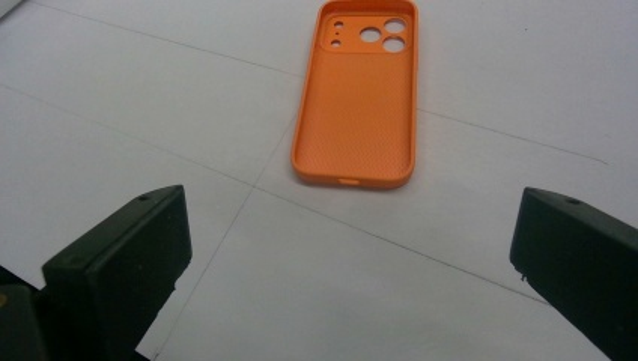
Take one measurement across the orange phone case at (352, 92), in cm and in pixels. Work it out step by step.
True span ≈ 7.7 cm
Edge pixels: (305, 91), (416, 94)
Span in pixels = √((416 − 305)² + (94 − 91)²) = 111 px
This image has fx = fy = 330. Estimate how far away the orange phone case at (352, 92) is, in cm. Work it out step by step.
Distance from the camera = focal length × true span / span in pixels = 330 × 7.7 / 111 = 22.9 cm
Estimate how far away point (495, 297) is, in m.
0.17
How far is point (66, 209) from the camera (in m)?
0.22
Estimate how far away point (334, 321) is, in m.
0.17
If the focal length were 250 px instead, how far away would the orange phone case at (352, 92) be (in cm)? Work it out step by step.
Distance from the camera = focal length × true span / span in pixels = 250 × 7.7 / 111 = 17.3 cm
